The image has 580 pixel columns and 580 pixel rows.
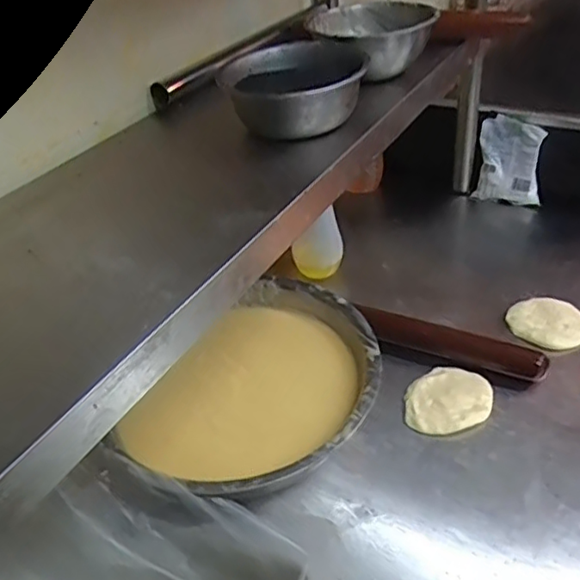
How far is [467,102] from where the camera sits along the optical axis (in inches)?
40.05

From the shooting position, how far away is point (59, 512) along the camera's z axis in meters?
0.519

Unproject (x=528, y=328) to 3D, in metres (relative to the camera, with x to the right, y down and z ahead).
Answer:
(0.315, 0.051, 0.782)

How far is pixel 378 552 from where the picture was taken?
0.573 m

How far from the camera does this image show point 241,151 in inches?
25.58

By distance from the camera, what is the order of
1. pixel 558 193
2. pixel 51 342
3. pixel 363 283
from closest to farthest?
pixel 51 342 < pixel 363 283 < pixel 558 193

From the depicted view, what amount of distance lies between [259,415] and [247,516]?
0.519 feet

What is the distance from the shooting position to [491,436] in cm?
66.9

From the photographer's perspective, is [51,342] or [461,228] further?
[461,228]

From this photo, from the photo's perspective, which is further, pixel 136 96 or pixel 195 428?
pixel 136 96

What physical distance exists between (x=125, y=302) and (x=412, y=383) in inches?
14.62

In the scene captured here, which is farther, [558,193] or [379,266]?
[558,193]

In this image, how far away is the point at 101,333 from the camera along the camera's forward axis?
527 millimetres

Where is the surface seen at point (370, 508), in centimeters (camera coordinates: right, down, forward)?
(8.4, 22.7, 61.6)

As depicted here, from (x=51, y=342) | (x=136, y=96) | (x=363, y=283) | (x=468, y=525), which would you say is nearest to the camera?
(x=51, y=342)

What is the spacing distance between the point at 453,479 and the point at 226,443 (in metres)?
0.247

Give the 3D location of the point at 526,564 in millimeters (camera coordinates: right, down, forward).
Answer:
(218, 254, 547)

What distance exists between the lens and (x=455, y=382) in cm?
72.6

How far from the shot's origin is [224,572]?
1.777 feet

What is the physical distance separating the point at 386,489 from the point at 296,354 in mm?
185

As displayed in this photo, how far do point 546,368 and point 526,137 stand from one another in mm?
463

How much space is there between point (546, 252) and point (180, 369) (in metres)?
0.638

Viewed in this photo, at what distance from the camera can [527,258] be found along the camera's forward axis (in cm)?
101.5
